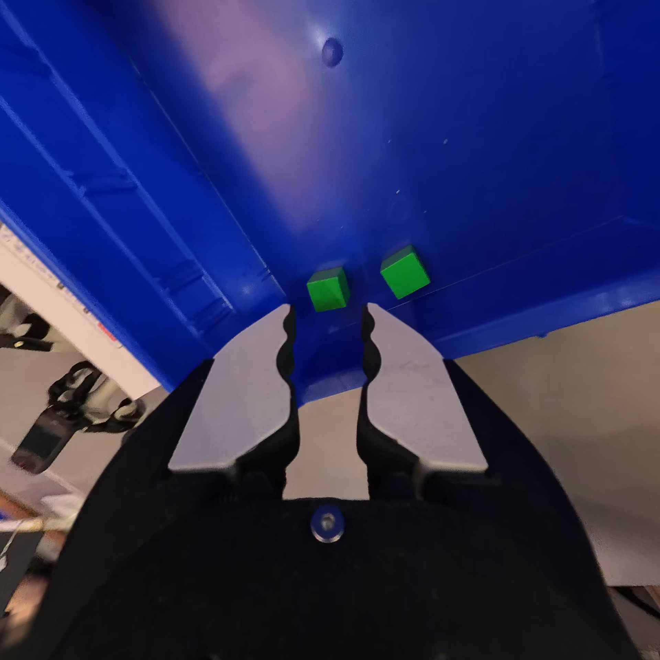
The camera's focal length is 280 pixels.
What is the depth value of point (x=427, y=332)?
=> I'd say 148 millimeters.
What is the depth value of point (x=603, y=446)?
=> I'd say 207 millimeters.
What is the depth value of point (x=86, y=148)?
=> I'd say 116 millimeters.
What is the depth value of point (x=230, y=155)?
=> I'd say 159 millimeters.
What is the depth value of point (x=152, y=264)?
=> I'd say 125 millimeters.
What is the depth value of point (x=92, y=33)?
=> I'd say 133 millimeters.
